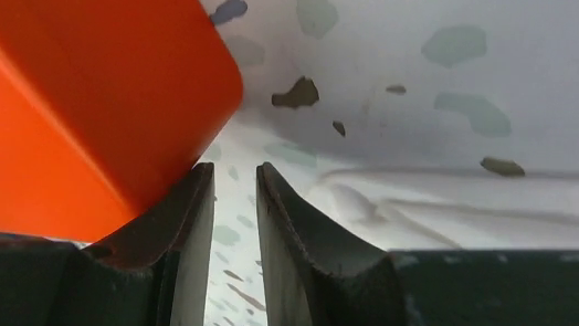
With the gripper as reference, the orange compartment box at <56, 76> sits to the left.
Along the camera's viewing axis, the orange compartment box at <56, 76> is 10 centimetres out.
